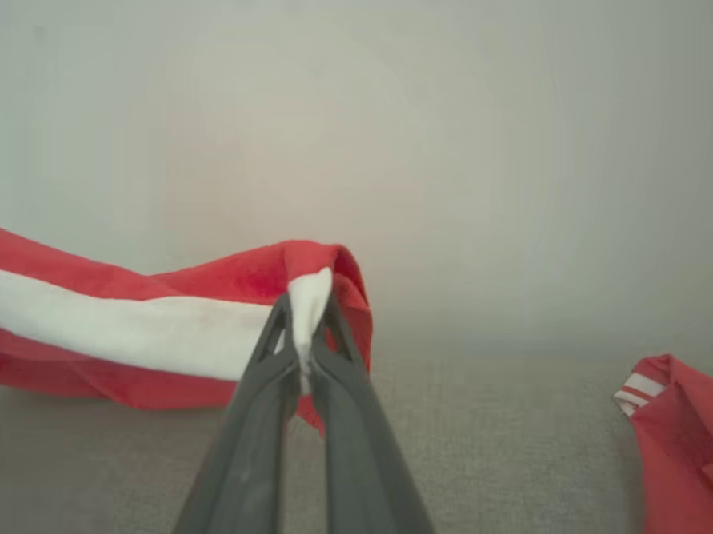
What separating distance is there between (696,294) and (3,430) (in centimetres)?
53.7

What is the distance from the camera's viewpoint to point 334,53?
302 mm

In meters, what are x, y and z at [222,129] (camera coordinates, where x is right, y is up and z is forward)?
(-0.121, 0.124, 0.344)

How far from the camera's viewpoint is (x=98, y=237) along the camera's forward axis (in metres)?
0.428

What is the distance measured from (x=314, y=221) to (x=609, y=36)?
0.262 meters

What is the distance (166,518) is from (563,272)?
35.3 centimetres

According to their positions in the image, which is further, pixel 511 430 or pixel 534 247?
pixel 534 247

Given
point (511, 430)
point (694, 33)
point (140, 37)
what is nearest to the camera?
point (511, 430)

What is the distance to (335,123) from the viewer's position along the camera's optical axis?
0.329 meters

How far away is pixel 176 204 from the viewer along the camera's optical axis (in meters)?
0.390

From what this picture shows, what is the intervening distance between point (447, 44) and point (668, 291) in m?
0.284

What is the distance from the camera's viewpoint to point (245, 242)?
1.317 ft

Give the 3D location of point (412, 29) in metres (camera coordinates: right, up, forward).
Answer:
(0.041, 0.173, 0.289)

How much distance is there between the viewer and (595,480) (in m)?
0.204

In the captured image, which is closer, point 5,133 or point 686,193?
point 686,193

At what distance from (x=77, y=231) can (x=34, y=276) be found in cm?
34.9

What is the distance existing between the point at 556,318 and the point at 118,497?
1.240 feet

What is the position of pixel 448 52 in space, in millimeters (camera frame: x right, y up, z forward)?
(67, 157, 293)

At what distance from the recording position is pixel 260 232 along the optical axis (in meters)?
0.393

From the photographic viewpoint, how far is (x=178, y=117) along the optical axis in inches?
13.53

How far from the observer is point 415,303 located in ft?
1.346

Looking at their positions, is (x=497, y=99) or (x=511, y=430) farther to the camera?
(x=497, y=99)

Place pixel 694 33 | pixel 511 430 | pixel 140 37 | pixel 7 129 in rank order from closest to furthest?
pixel 511 430 → pixel 694 33 → pixel 140 37 → pixel 7 129
